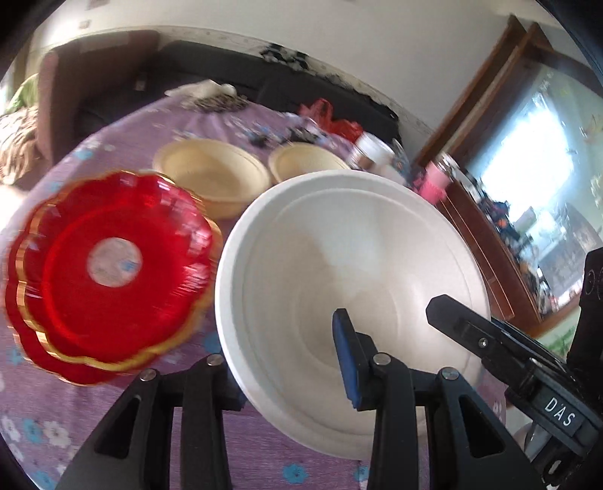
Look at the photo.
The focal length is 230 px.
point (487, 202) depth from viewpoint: 963 mm
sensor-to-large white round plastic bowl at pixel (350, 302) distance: 144 mm
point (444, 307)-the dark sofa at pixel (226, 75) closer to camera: point (444, 307)
